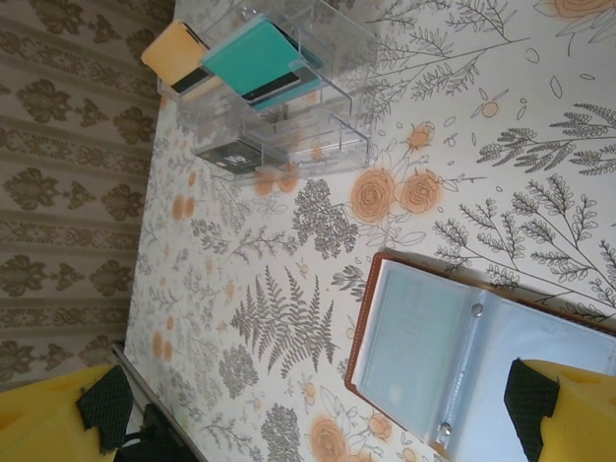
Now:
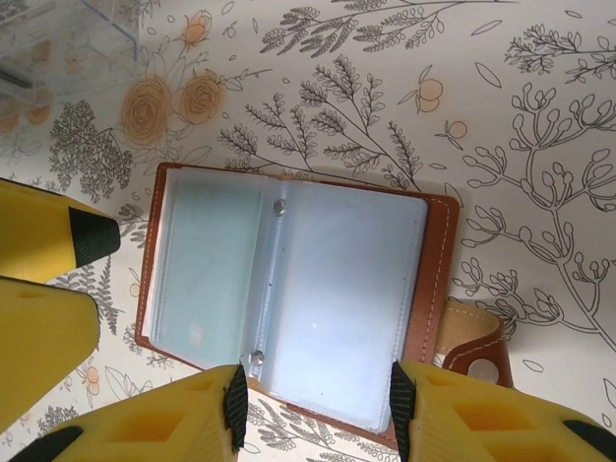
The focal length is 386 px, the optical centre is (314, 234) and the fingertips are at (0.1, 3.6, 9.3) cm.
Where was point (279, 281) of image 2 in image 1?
[471, 373]
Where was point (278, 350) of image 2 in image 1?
[466, 429]
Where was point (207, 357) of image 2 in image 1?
[403, 414]
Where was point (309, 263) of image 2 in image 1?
[501, 366]
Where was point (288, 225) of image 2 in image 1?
[484, 329]
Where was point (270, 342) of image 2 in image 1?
[458, 420]
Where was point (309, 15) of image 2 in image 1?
[526, 135]
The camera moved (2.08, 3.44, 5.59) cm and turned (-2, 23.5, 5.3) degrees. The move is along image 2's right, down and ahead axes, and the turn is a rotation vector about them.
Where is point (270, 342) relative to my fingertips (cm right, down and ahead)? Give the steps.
Same point in image 1: (458, 420)
Lens distortion: too large to triangulate
Estimated depth ≈ 17.3 cm
Right of the camera = (x - centre x) * depth / focal length = (270 - 314) * 17.3 / 386 = -2.0 cm
Down from the camera = (y - centre y) * depth / focal length = (342 - 234) * 17.3 / 386 = 4.8 cm
Offset = (right, down, depth) - fingertips = (-2.0, 4.8, 17.3) - (0.1, 3.6, 9.3) = (-2.1, 1.2, 8.0) cm
If I closed now, would that point be between the fingertips? no
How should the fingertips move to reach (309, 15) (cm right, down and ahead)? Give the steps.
Same point in image 1: (526, 135)
Lens distortion: small
Without the rotation = (526, 135) rotated by (2, -23.5, -5.3) degrees = (342, 123)
Shift in y = 123 - 15 = 108 px
Pixels from centre = 123 - 234 = -111 px
Depth = (focal length * move down - pixels from centre * move ahead) / shift = (386 * 3.44 - (-111) * 5.59) / 108 = (1327.84 - (-620.49)) / 108 = 1948.33 / 108 = 18.0 cm
Right of the camera = (x - centre x) * depth / focal length = (309 - 314) * 18.0 / 386 = -0.2 cm
Down from the camera = (y - centre y) * depth / focal length = (15 - 234) * 18.0 / 386 = -10.2 cm
Offset = (right, down, depth) - fingertips = (-0.2, -10.2, 18.0) - (0.1, 3.6, 9.3) = (-0.3, -13.8, 8.7) cm
If I closed now, would that point be between the fingertips? no
